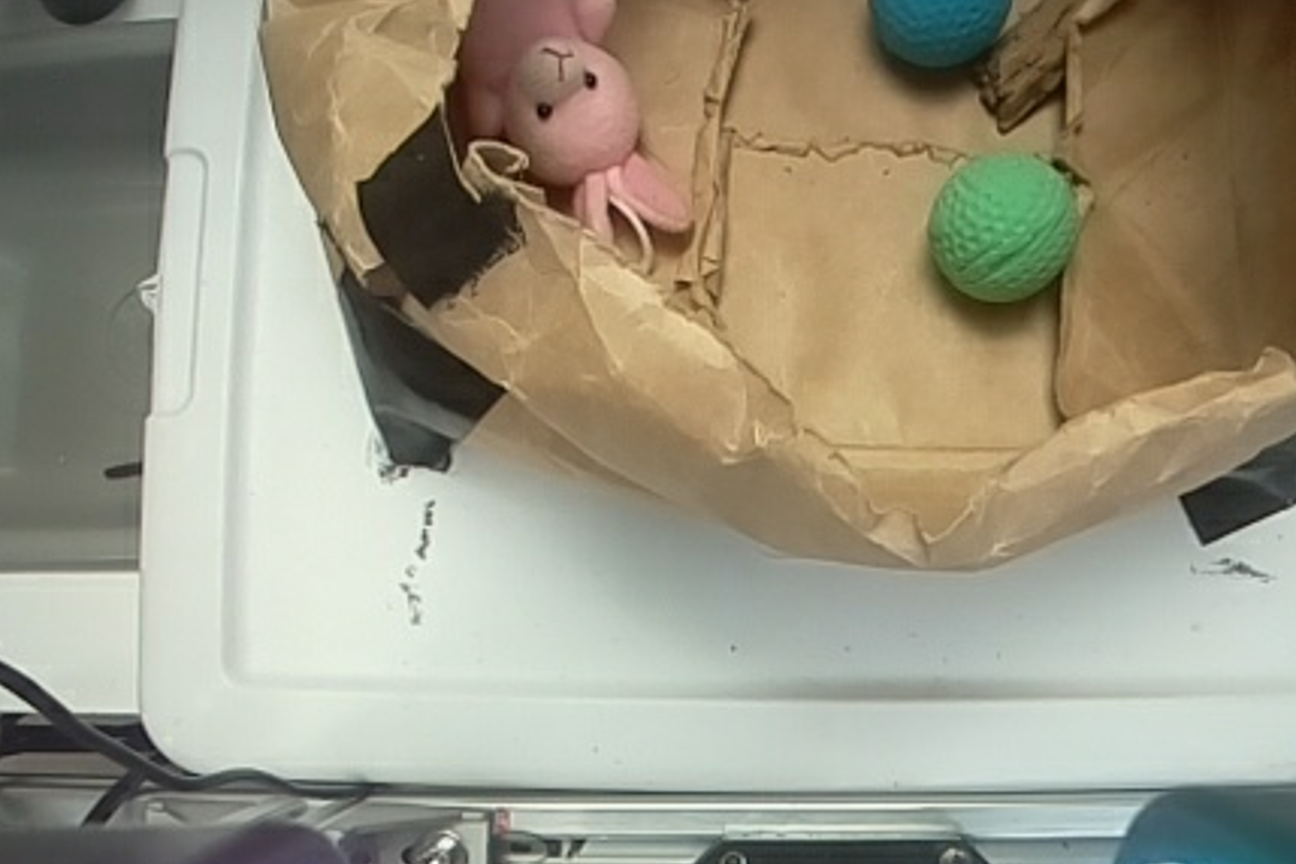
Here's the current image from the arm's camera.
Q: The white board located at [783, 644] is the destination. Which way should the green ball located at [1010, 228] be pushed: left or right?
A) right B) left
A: B
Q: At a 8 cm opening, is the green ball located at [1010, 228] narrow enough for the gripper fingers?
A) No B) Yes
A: B
